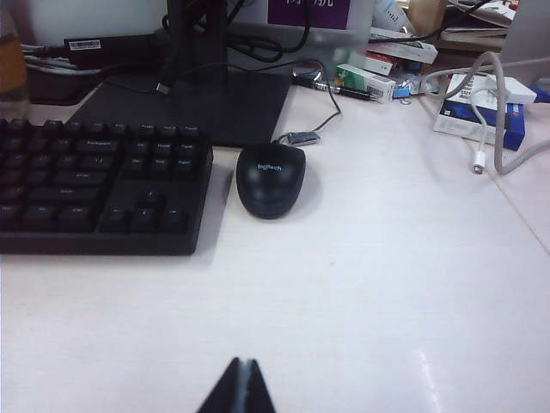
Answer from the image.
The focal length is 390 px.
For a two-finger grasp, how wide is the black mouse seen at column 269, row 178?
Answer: 5.8 cm
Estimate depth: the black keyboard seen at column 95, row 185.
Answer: 29.7 cm
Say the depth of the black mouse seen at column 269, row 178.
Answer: 32.6 cm
